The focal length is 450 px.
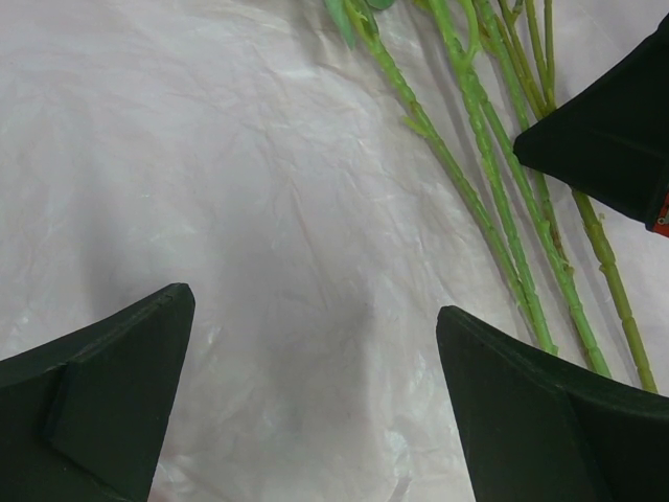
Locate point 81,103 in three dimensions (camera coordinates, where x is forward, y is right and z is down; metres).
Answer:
(0.176, -0.103, -0.060)

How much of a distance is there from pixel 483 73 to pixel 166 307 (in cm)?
19.3

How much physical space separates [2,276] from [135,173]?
0.202ft

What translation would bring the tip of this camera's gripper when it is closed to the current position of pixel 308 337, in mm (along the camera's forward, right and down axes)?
(32, -1, 15)

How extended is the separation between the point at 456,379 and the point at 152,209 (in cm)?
12.8

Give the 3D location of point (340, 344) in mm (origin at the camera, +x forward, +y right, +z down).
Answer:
(185, 2, 38)

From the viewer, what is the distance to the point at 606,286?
232mm

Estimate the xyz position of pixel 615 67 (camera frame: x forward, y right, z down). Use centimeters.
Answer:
(17.6, 10.6, -6.9)

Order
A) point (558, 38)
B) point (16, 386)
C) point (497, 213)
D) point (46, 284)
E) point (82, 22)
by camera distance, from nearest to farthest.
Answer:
point (16, 386)
point (46, 284)
point (82, 22)
point (497, 213)
point (558, 38)

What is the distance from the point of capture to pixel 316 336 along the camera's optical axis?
182 mm

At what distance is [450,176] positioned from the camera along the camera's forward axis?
0.216m

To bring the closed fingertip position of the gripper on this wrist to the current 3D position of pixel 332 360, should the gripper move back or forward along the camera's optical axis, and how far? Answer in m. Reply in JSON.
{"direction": "forward", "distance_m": 0.033}

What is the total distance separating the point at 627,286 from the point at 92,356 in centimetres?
24.6

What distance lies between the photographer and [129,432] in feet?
0.339

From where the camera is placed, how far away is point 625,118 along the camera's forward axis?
17.9cm

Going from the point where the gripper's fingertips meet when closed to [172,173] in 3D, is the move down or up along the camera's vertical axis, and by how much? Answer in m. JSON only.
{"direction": "up", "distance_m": 0.052}

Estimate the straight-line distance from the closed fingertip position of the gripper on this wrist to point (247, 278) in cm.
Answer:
4.1

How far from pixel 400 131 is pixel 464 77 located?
0.139ft

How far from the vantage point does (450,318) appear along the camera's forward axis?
137mm

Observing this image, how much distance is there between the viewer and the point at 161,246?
0.173 meters

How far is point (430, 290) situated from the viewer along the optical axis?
20.3cm

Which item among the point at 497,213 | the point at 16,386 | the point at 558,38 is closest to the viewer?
the point at 16,386

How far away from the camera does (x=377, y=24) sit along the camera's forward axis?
8.70 inches

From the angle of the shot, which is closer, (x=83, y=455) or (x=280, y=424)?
(x=83, y=455)

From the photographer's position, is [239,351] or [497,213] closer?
[239,351]

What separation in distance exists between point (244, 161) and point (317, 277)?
0.058 meters
